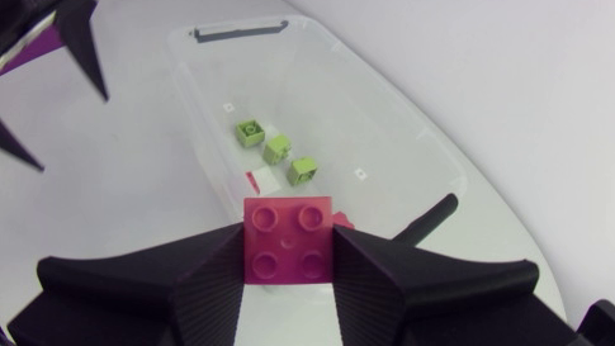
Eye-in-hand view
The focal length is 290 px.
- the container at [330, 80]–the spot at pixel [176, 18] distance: 48 cm
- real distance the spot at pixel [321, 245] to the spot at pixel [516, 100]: 54 cm
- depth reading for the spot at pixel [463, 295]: 4 cm
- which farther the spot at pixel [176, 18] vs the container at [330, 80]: the spot at pixel [176, 18]
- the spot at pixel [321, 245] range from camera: 10 cm
